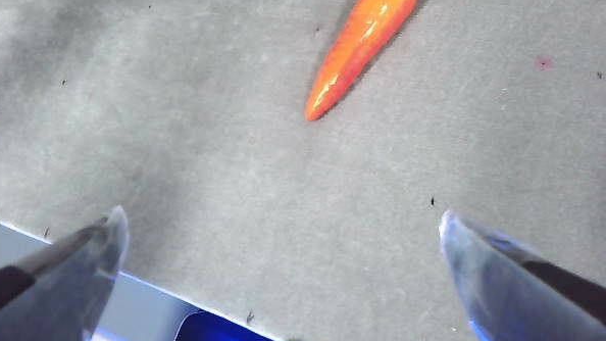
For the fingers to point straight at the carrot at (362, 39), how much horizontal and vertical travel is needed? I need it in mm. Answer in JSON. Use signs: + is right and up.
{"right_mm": 60, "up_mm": 11}
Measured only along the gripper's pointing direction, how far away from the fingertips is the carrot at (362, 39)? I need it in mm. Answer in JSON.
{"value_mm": 254}
